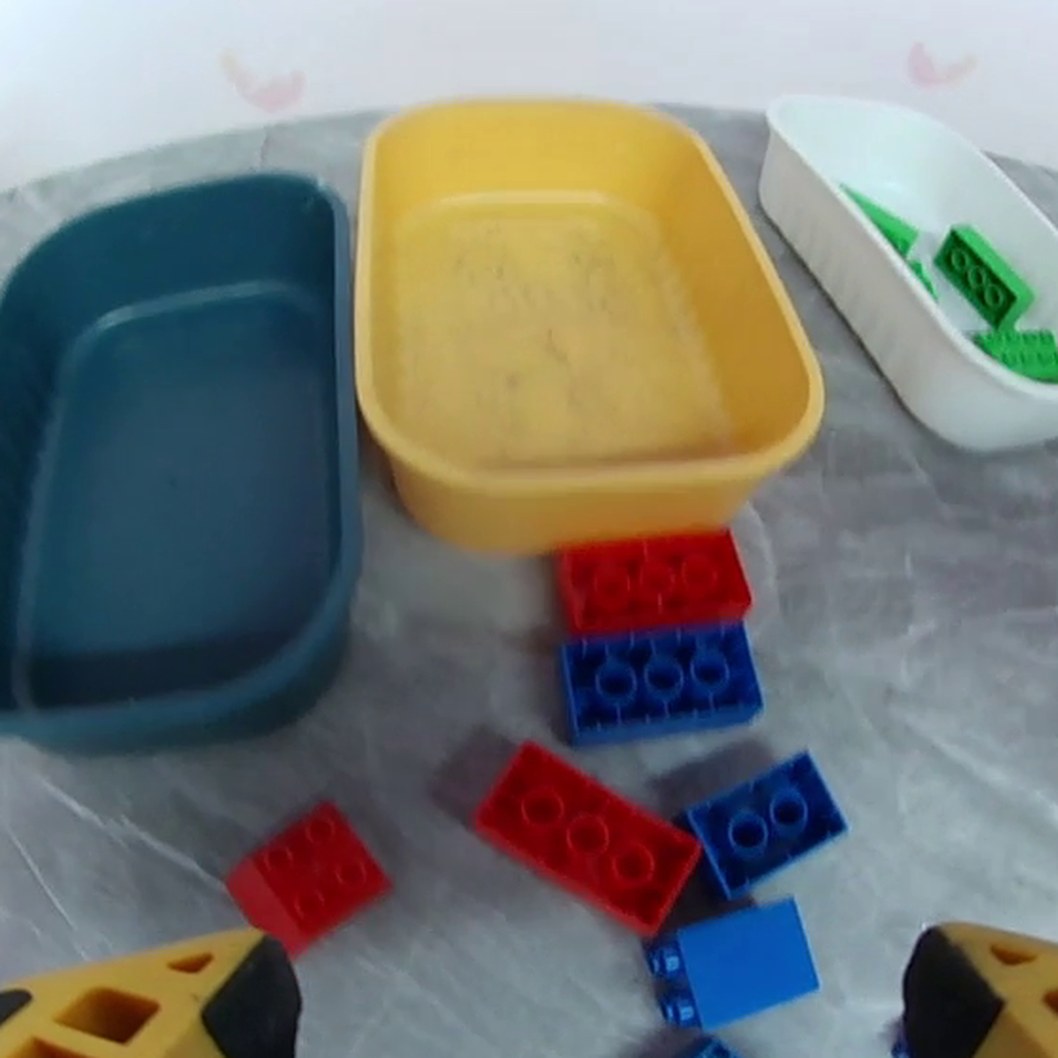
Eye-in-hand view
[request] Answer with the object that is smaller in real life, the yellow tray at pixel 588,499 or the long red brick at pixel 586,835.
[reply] long red brick
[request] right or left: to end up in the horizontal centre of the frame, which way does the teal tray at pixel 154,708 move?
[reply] right
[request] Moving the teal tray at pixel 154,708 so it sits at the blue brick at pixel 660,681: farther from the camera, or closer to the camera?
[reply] farther
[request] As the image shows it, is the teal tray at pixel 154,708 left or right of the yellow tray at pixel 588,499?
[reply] left
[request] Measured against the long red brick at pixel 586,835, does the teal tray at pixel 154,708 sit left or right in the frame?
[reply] left
